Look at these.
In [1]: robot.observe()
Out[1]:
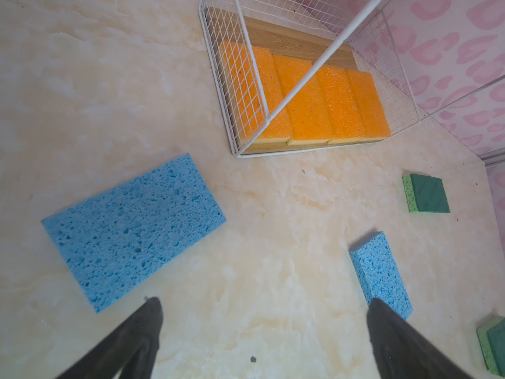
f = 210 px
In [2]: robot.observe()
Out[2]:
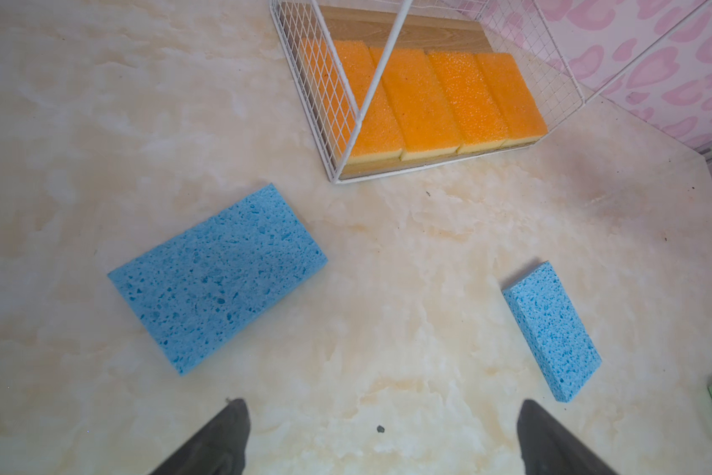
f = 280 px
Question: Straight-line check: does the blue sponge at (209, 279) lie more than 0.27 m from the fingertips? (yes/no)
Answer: No

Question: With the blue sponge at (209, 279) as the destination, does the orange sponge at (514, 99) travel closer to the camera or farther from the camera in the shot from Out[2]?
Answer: Closer

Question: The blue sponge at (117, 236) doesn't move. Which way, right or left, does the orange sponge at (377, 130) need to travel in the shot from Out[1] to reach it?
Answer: Left

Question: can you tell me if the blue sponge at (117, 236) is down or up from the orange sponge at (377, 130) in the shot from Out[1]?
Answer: Down

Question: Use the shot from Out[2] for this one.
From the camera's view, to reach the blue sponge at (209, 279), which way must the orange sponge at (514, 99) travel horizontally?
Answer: Left

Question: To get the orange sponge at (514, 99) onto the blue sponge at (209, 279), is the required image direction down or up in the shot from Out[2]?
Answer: Down

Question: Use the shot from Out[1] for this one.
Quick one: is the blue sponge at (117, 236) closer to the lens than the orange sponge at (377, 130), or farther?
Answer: Closer

